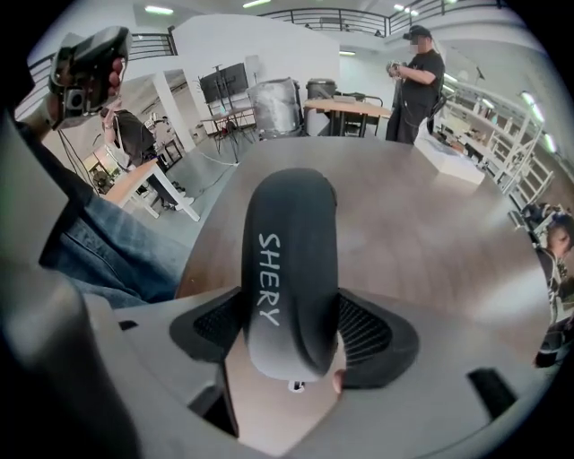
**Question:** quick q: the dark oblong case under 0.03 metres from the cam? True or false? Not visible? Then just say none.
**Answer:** False

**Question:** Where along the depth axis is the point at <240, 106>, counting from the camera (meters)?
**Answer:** 2.67 metres

